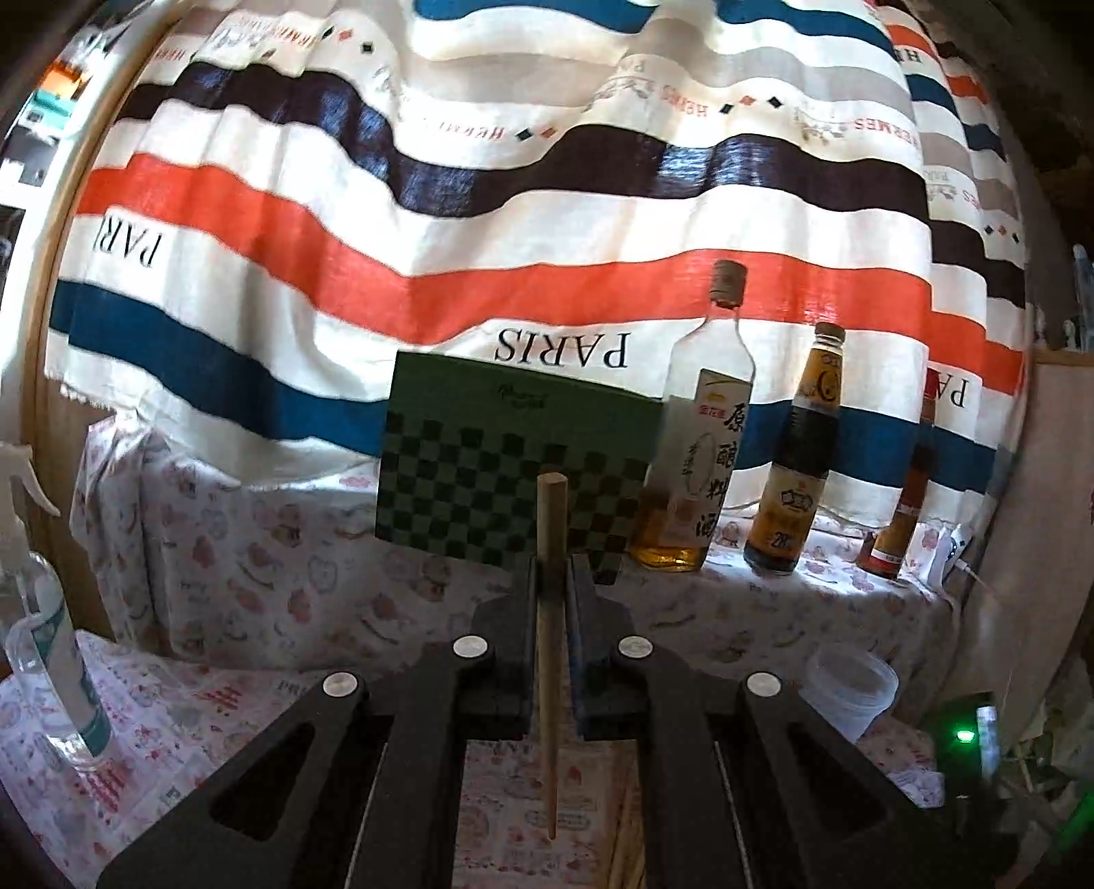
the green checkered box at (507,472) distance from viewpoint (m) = 0.269
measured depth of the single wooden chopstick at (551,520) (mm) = 113
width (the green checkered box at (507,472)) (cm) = 17.4
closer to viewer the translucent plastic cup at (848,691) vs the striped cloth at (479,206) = translucent plastic cup
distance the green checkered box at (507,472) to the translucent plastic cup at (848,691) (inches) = 12.8
